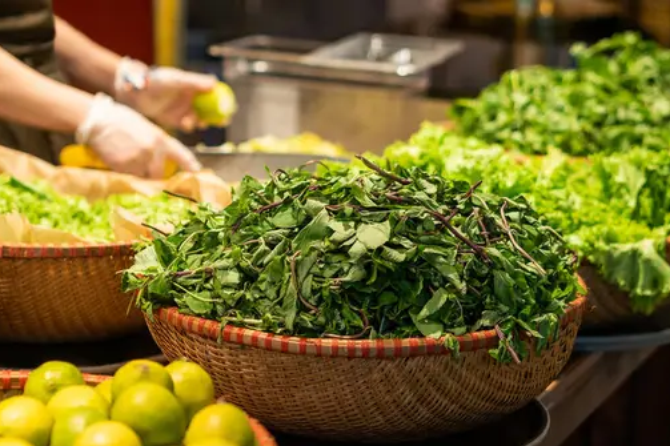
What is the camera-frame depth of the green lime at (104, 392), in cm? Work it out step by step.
Edge pixels: (109, 377), (109, 405)
True size across the line of sight ~ 2.1 cm
Size in pixels = 405 - 377 = 28 px
Focal length ~ 1890 px
Distance from the camera = focal length * true size / size in pixels = 1890 * 2.1 / 28 = 141.8 cm
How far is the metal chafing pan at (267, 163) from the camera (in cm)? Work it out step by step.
Edge pixels: (193, 151), (348, 160)
True size across the line of sight ~ 21.8 cm
Size in pixels = sqrt((348 - 193)**2 + (160 - 151)**2) = 155 px
Distance from the camera = focal length * true size / size in pixels = 1890 * 21.8 / 155 = 265.8 cm
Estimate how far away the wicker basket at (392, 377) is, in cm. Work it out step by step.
Edge pixels: (147, 327), (582, 316)
True size across the line of sight ~ 37.0 cm
Size in pixels = sqrt((582 - 147)**2 + (327 - 316)**2) = 435 px
Distance from the camera = focal length * true size / size in pixels = 1890 * 37.0 / 435 = 160.8 cm
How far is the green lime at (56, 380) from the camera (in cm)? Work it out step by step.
Edge pixels: (23, 393), (76, 367)
True size across the line of sight ~ 4.4 cm
Size in pixels = sqrt((76 - 23)**2 + (393 - 367)**2) = 59 px
Distance from the camera = focal length * true size / size in pixels = 1890 * 4.4 / 59 = 140.9 cm
